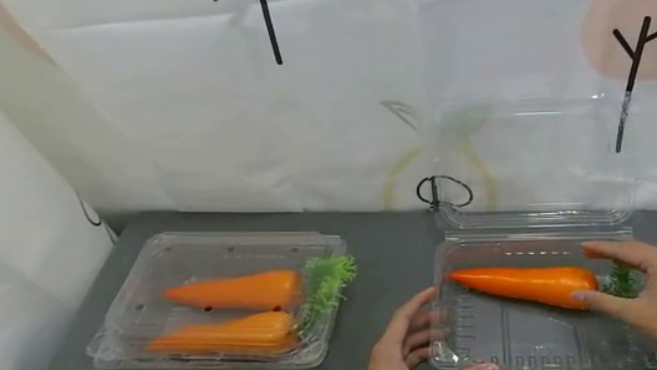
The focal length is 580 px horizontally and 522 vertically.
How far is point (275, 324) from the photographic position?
0.582m

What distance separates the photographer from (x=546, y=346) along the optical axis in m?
0.530

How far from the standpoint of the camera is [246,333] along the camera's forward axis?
1.914ft

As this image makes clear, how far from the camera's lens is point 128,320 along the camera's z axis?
0.607 meters

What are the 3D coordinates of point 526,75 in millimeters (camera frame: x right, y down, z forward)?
(191, -118, 541)

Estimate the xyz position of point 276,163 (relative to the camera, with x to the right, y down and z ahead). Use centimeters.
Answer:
(-5.6, -2.7, 69.3)

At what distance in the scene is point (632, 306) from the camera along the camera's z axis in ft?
1.454

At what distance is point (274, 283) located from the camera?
0.615 metres

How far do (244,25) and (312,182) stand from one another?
0.233 metres

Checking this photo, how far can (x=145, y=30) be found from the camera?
54.0 cm

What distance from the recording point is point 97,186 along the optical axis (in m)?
0.781

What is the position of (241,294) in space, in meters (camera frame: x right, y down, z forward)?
(-0.085, 0.124, 0.624)

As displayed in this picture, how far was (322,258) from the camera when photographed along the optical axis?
0.578 metres
